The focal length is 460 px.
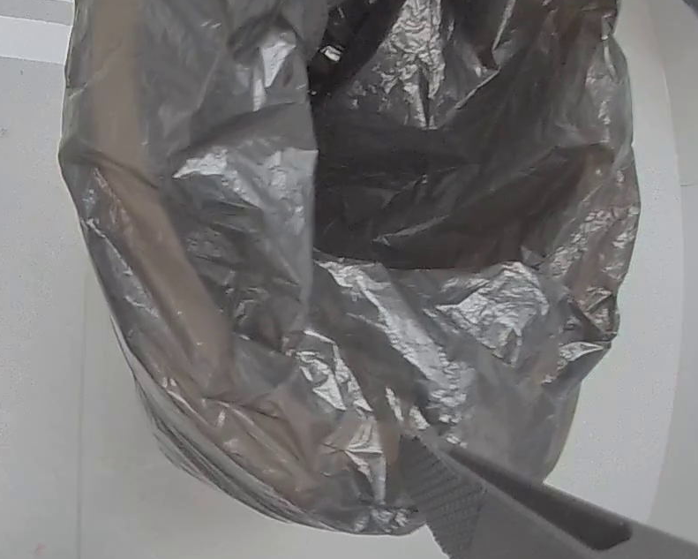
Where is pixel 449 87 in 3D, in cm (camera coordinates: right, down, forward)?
(4.9, -8.3, 20.2)

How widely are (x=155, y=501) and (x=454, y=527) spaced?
0.34m

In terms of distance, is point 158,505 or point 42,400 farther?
point 158,505

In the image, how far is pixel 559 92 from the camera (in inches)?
7.45

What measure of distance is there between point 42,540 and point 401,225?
0.35m

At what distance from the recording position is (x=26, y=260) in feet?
0.89

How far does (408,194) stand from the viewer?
0.773 ft

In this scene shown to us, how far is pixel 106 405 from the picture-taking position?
31.4cm

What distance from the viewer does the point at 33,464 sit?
0.924ft

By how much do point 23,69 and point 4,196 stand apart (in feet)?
0.34

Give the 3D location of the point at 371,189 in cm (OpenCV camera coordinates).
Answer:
(1.3, -4.6, 24.0)

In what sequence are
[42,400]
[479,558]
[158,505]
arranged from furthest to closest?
[158,505], [42,400], [479,558]

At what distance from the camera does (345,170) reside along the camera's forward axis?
0.782 feet

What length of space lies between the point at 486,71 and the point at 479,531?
0.18m

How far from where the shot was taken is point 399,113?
0.21 metres

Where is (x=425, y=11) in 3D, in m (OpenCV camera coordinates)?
(0.042, -0.118, 0.194)

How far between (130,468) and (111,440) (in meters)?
0.03

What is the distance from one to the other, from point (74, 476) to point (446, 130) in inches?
13.71

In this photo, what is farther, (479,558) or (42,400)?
(42,400)

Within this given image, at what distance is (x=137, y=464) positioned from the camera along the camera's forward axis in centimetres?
33.2

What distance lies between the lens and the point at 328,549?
0.46m

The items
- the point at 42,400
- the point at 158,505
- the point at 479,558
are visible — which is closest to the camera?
the point at 479,558
